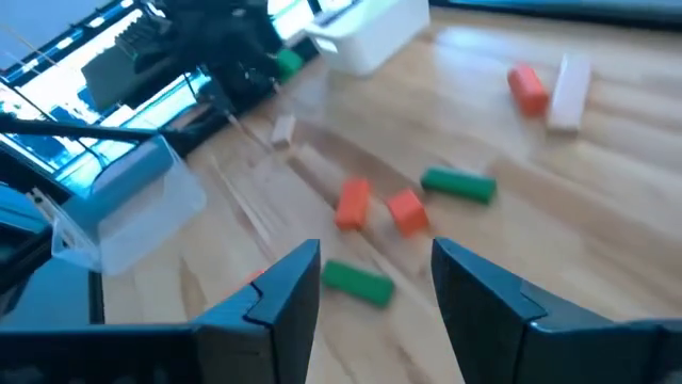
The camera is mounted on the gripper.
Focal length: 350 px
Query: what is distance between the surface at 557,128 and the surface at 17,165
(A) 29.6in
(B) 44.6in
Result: (A) 29.6in
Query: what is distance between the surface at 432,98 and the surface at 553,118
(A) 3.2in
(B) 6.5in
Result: (B) 6.5in
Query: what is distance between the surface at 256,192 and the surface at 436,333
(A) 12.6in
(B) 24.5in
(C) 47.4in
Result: (A) 12.6in
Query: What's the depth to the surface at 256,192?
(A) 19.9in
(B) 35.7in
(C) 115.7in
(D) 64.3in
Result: (A) 19.9in
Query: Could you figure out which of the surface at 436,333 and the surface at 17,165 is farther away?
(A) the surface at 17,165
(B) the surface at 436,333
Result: (A) the surface at 17,165
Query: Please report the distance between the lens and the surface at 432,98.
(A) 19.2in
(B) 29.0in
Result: (A) 19.2in
